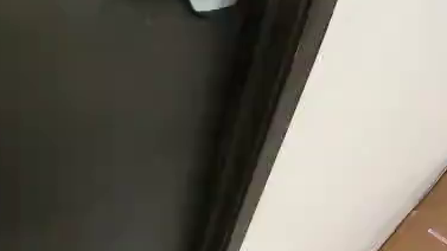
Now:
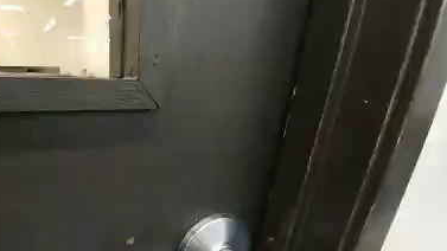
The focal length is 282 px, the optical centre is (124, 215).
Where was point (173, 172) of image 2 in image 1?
out of view
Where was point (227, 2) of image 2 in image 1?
out of view
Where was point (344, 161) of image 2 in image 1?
out of view
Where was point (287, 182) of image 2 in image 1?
out of view
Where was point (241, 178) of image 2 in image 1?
out of view
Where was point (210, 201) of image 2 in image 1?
out of view
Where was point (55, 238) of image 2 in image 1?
out of view
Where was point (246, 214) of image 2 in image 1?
out of view
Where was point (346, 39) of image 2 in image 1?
out of view
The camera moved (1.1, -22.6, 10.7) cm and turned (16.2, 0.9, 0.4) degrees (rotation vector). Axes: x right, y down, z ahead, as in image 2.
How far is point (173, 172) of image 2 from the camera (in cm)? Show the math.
Same point in image 1: out of view, so can't triangulate
Depth by eye ≈ 24.3 cm
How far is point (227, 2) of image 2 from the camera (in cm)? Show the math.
Same point in image 1: out of view, so can't triangulate
Depth by eye ≈ 20.6 cm
